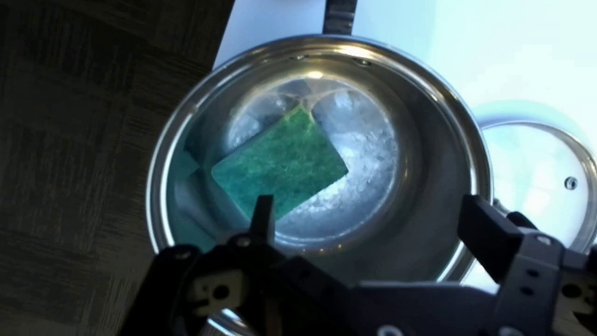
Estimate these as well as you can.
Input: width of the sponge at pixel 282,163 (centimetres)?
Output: Roughly 8.3cm
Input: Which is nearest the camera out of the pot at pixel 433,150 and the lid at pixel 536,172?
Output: The pot
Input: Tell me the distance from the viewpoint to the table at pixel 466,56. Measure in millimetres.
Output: Roughly 252mm
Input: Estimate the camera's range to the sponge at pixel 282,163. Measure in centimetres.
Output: Roughly 25.0cm
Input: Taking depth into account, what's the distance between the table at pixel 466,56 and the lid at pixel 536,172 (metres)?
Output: Roughly 0.115m
